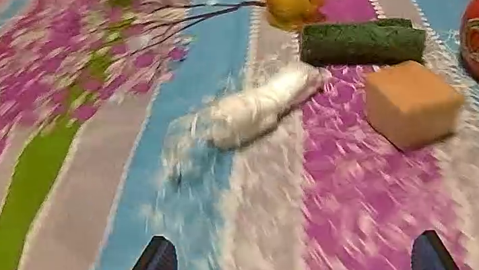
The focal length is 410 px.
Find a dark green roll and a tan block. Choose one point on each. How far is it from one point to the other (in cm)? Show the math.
Dark green roll: at (363, 40), depth ≈ 30.6 cm
Tan block: at (413, 104), depth ≈ 22.2 cm
Gap across the image ≈ 5.8 cm
Depth gap = 30.6 - 22.2 = 8.4 cm
Distance = √(gap across the image² + depth gap²) = √(5.8² + 8.4²) = 10.2 cm
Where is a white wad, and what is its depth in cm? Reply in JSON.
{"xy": [255, 110], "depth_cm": 26.1}
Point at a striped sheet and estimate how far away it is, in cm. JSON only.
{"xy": [36, 181], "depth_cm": 25.8}
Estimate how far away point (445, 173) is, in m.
0.223
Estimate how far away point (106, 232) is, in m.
0.220
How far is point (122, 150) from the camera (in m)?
0.272
